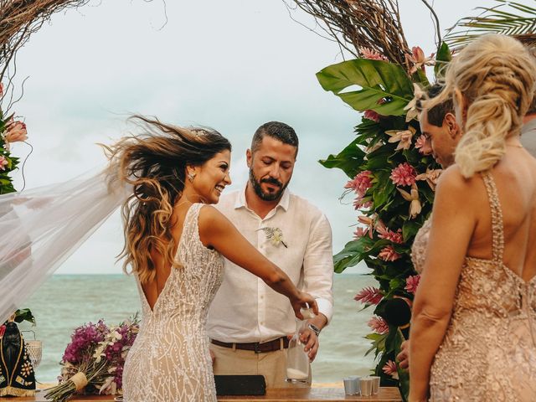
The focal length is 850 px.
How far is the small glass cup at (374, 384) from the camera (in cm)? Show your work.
Opposite edges: (374, 375), (376, 394)
True size ≈ 10.0 cm
Size in the image = √((376 - 374)² + (394 - 375)²) = 19 px
Depth = focal length × true size / size in the image = 850 × 10.0 / 19 = 447.4 cm
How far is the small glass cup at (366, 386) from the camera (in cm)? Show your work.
Opposite edges: (367, 377), (367, 396)
True size ≈ 10.6 cm
Size in the image = 396 - 377 = 19 px
Depth = focal length × true size / size in the image = 850 × 10.6 / 19 = 474.2 cm
